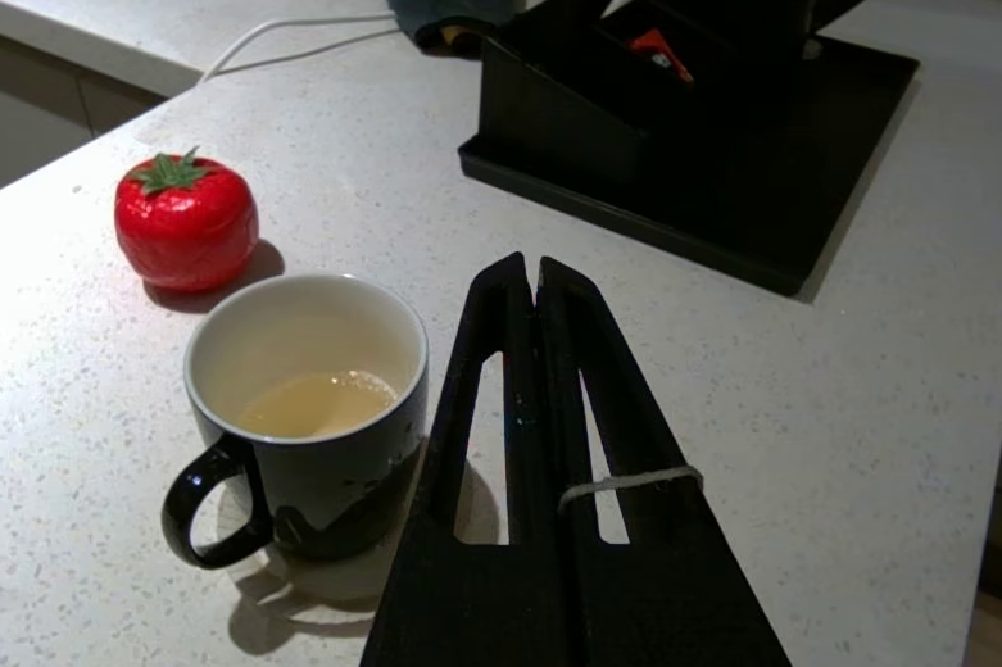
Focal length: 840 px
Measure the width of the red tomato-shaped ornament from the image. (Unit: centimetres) 7.3 centimeters
